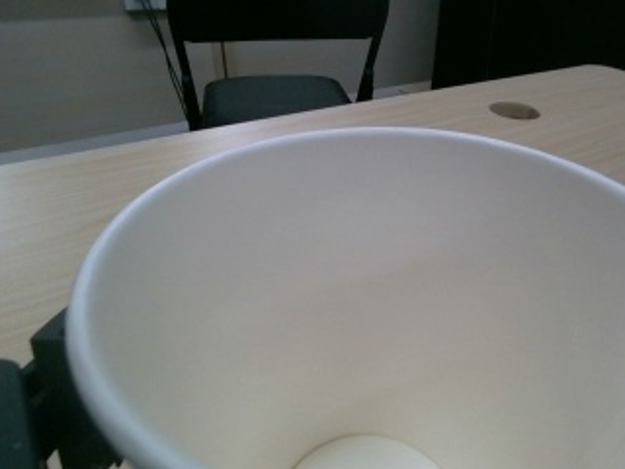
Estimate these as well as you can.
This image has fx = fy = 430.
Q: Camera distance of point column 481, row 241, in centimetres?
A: Approximately 10 cm
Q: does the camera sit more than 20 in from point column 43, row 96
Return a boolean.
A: True
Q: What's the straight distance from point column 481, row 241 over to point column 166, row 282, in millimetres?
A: Approximately 68 mm
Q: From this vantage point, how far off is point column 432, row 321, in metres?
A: Approximately 0.11 m
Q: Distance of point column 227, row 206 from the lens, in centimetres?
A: Approximately 9 cm
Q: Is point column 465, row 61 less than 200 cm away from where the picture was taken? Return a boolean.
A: True
